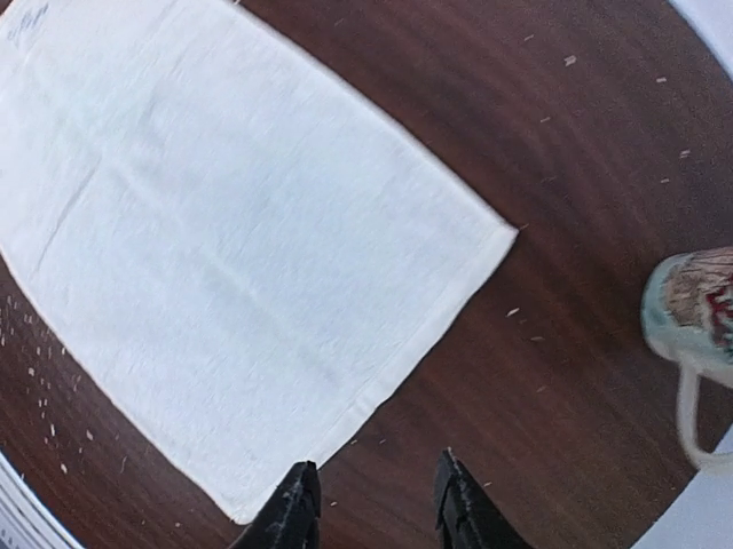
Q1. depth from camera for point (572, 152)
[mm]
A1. 212

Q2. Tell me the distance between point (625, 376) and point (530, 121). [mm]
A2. 178

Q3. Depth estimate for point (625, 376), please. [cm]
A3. 21.6

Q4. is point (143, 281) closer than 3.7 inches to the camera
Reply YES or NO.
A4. NO

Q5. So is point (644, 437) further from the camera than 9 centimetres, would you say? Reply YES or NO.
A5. YES

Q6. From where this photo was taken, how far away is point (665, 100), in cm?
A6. 21.3

